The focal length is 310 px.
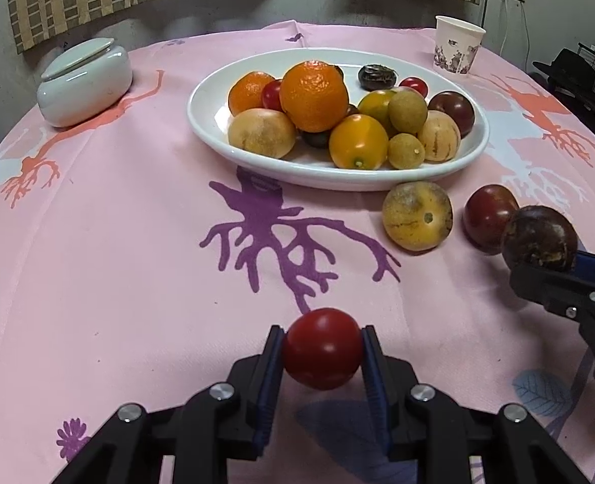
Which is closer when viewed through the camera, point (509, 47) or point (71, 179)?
point (71, 179)

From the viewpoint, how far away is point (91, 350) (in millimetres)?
132

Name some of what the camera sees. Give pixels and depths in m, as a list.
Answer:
- bench [119,247]: 0.172 m
- small red tomato [324,349]: 0.102 m
- paper cup [458,44]: 0.310 m
- lidded white jar [86,82]: 0.265 m

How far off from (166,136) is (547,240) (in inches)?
11.02

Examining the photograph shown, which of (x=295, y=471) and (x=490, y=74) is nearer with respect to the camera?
(x=295, y=471)

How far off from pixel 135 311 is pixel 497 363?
0.190m

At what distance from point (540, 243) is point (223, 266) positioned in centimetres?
16.0

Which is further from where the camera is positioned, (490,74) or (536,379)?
(490,74)

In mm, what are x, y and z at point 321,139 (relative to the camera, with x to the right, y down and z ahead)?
(15, -70, 205)

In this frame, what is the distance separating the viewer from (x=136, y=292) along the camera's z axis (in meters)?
0.153

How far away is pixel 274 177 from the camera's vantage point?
18.2cm

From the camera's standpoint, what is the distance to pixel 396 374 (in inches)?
3.39

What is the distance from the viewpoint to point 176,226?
0.591 feet

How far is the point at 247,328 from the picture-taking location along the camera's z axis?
0.143 metres

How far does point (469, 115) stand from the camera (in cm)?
20.9

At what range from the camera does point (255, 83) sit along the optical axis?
21.6cm

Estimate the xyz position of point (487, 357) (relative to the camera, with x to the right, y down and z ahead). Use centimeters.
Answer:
(9.5, 5.8, 12.7)

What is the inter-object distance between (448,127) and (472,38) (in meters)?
0.249
